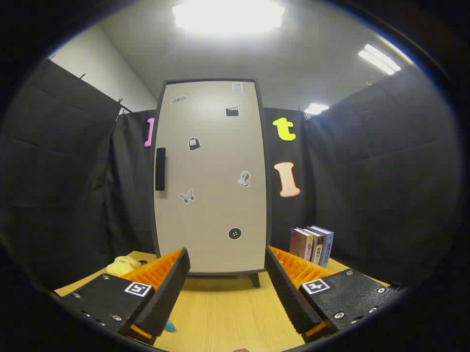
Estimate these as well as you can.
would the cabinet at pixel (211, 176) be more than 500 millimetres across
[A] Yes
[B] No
[B] No

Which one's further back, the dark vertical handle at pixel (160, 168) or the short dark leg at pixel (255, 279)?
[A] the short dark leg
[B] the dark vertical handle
[A] the short dark leg

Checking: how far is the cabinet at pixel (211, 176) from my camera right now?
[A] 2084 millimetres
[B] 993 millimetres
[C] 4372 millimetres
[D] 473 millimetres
[D] 473 millimetres

